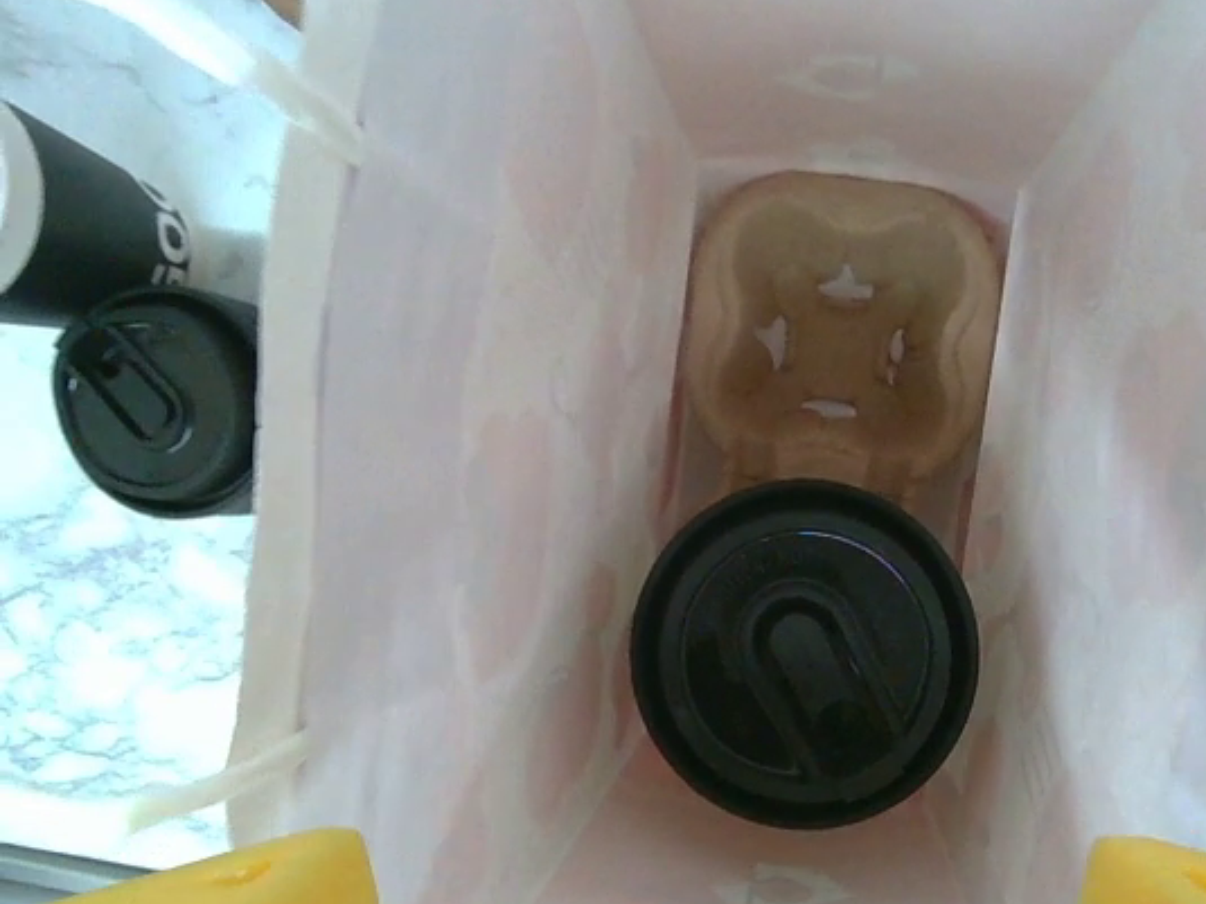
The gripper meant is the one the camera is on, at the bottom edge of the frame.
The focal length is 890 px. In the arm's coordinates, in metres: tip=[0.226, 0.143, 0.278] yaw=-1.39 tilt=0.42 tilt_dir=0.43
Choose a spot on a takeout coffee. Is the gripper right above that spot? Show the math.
Takeout coffee: at (805, 650)
Spot straight below the gripper: (786, 673)
Offset right in the picture ≈ 0.004 m
Offset up in the picture ≈ 0.005 m
Picture right, in the arm's axes = (cos(yaw), sin(yaw)) = (cos(-1.39), sin(-1.39)) = (0.180, -0.984)
Picture up, in the arm's axes = (-sin(yaw), cos(yaw)) = (0.984, 0.180)
Move = offset right * picture right + offset up * picture up = 0.004 * (0.180, -0.984) + 0.005 * (0.984, 0.180) = (0.006, -0.003) m
Target = tip + move = (0.226, 0.143) + (0.006, -0.003) = (0.232, 0.140) m
Length of the move = sqrt(0.006^2 + (-0.003)^2) = 0.007 m
Lined up (within 0.02 m)? 0.007 < 0.02, so yes
